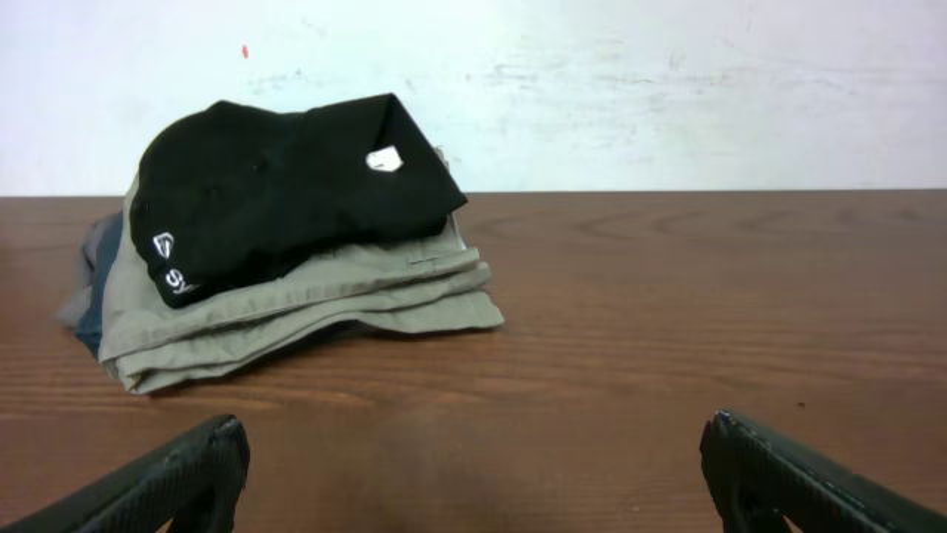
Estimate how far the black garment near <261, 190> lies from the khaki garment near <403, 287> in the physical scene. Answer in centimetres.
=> 12
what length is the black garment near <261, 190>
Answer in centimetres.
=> 23
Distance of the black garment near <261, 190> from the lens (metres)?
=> 0.34
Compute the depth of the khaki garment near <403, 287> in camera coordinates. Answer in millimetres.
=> 358
